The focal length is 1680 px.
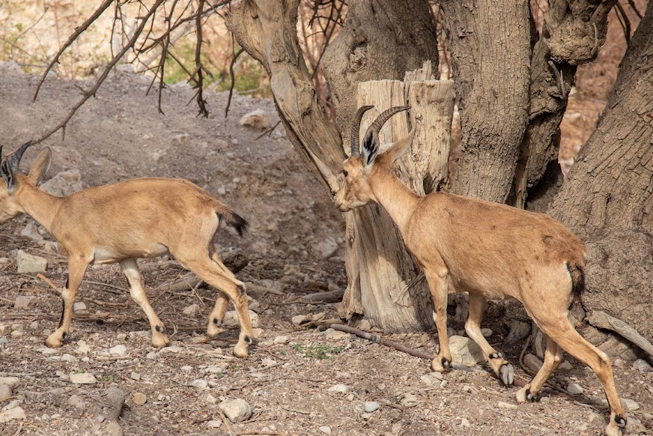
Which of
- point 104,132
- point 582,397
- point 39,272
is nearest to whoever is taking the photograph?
point 582,397

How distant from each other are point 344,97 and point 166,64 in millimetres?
13911

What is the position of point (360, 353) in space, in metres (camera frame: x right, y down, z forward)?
(0.28, 1.09, 13.56)

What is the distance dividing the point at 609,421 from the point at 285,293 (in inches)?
248

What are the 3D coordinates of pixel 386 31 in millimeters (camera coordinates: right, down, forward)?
(534, -1668, 15081)

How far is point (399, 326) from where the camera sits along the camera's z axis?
1443 centimetres

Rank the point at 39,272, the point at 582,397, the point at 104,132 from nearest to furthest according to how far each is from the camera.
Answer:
the point at 582,397
the point at 39,272
the point at 104,132

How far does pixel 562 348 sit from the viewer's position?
38.2ft

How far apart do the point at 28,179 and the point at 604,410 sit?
5.82 meters

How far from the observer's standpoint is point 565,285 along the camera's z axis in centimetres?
1121

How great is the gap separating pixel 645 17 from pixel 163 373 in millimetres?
4766

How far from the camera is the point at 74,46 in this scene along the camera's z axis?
102 ft

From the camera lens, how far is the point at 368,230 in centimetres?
1432

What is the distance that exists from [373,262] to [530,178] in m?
1.72

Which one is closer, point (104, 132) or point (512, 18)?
point (512, 18)

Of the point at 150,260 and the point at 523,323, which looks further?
the point at 150,260

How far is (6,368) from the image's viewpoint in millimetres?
12052

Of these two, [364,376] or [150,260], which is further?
[150,260]

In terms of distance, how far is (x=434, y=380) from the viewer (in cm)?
1261

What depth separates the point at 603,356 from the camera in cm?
1123

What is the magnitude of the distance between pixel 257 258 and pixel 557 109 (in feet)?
20.0

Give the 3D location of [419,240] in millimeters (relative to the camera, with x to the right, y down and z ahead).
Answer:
(713, 169, 12841)

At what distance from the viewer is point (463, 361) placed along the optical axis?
1339cm
